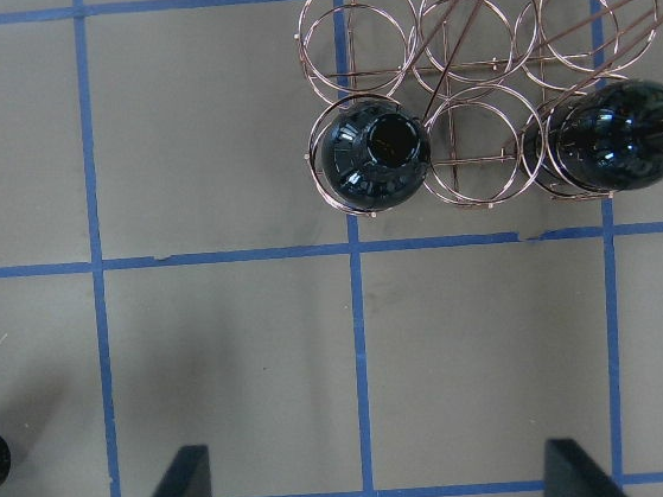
1. Not the pixel distance, the real one: how far is the surface at (204, 154) from the basket at pixel (472, 39)? Use centimeters.
That's roughly 27.3 centimeters.
2. Range to the surface at (196, 233)? Use centimeters.
Around 52.2 centimeters.
3. How far does the basket at pixel (472, 39) lie from the point of view of this shot? Use centimeters.
Estimated at 50.9 centimeters.
